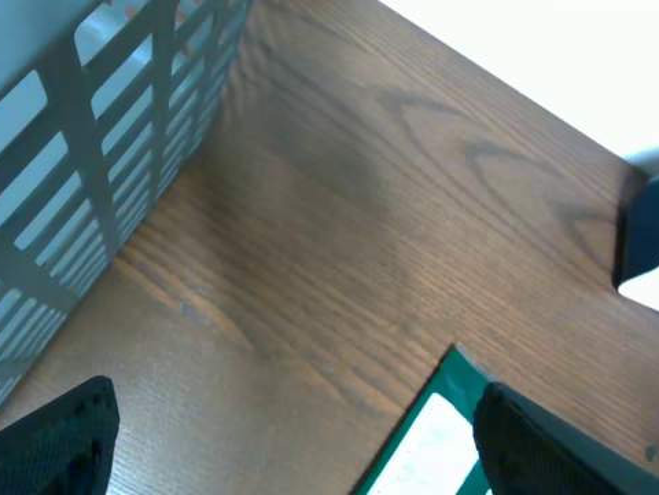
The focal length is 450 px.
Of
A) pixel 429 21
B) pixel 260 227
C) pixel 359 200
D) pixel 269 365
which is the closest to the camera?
pixel 269 365

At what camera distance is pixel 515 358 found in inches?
15.09

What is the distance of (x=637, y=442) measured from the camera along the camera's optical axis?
15.77 inches

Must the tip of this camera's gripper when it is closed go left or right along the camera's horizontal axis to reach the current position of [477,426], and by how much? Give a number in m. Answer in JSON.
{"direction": "right", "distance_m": 0.040}

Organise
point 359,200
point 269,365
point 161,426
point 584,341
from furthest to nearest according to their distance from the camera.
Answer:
point 584,341
point 359,200
point 269,365
point 161,426

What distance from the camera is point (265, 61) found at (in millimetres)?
383

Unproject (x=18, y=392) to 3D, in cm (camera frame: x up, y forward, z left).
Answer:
(-9.0, 25.8, 19.2)

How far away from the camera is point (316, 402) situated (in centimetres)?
31.8

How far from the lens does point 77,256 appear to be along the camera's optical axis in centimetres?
17.8

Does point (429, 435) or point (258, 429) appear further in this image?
point (429, 435)

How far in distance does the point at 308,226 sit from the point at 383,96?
0.15 metres

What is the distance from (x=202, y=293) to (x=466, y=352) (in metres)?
0.21

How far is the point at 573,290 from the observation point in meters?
0.42

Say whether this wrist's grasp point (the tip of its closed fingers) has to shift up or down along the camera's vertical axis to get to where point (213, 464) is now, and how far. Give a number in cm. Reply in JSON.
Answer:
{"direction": "down", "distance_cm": 10.8}

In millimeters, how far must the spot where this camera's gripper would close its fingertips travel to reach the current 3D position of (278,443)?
231

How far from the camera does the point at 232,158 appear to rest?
0.35 metres

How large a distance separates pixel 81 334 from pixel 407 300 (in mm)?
240

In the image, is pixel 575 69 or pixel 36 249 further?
pixel 575 69

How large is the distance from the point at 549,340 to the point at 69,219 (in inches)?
15.29

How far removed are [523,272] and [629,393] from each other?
0.14m

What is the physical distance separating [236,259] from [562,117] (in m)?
0.37

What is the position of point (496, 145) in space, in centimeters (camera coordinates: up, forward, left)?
(9.8, 44.2, -15.9)

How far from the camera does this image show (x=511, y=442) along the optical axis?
0.271 ft

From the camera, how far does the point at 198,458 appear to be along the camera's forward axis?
28.3cm

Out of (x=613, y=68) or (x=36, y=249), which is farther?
(x=613, y=68)

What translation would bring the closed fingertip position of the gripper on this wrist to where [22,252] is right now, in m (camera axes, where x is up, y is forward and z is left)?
(0.033, 0.027, 0.080)

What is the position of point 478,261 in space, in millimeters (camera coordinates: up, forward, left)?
(-13, 398, -128)
